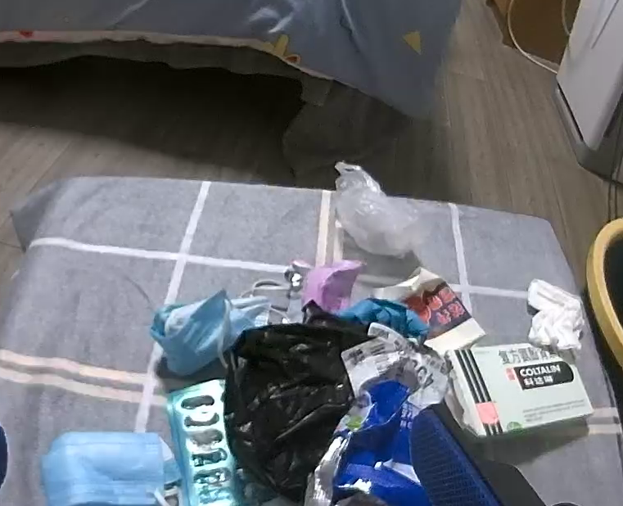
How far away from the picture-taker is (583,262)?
847mm

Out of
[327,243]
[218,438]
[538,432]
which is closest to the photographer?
[218,438]

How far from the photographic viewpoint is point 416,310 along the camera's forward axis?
1.286 feet

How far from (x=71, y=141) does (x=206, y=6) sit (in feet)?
1.230

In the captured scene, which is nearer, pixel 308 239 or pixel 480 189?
pixel 308 239

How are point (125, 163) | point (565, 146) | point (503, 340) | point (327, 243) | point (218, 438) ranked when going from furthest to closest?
point (565, 146) > point (125, 163) > point (327, 243) > point (503, 340) > point (218, 438)

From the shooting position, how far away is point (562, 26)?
140.2cm

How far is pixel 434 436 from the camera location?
0.337 feet

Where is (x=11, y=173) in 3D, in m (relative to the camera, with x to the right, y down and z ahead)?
(-0.538, -0.154, 0.793)

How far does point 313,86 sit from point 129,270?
489mm

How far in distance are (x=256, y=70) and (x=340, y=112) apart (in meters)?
0.158

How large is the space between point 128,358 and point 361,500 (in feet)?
0.672

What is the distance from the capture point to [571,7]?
1.324 metres

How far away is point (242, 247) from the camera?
43.6 centimetres

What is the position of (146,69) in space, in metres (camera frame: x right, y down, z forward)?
(-0.369, -0.434, 1.074)

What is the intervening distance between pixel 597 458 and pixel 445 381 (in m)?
0.168

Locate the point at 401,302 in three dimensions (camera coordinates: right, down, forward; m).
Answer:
(0.071, 0.038, 0.389)

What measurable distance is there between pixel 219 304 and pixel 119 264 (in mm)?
117

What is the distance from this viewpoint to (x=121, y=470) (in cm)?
26.6

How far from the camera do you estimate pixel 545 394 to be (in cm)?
34.5

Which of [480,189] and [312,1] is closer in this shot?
[312,1]

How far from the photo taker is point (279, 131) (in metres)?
0.961

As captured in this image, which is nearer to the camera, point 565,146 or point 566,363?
point 566,363
